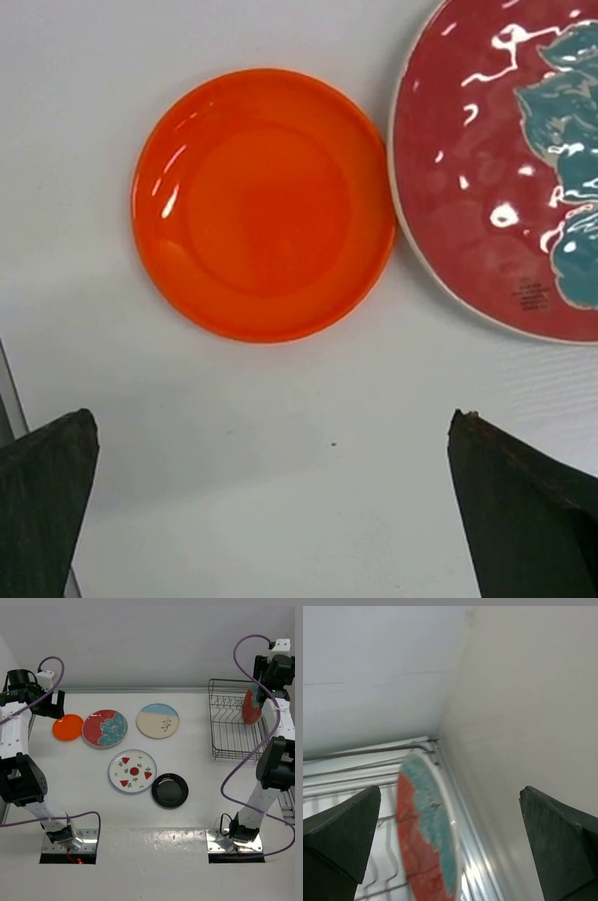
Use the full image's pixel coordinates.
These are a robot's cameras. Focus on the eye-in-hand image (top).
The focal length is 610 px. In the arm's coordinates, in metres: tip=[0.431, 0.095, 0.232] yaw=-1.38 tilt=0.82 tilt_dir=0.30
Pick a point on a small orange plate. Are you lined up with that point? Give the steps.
Small orange plate: pixel (264, 203)
Going straight down, the gripper lands at: (326, 360)
Offset right in the picture: about -0.034 m
Offset up in the picture: about 0.091 m
Picture right, in the arm's axes = (cos(yaw), sin(yaw)) = (cos(-1.38), sin(-1.38)) = (0.190, -0.982)
Picture up, in the arm's axes = (-sin(yaw), cos(yaw)) = (0.982, 0.190)
Move = offset right * picture right + offset up * picture up = -0.034 * (0.190, -0.982) + 0.091 * (0.982, 0.190) = (0.083, 0.051) m
Goal = tip + move = (0.431, 0.095) + (0.083, 0.051) = (0.514, 0.146) m
Distance to move = sqrt(0.083^2 + 0.051^2) = 0.097 m
Lined up (within 0.02 m)? 0.097 >= 0.02, so no
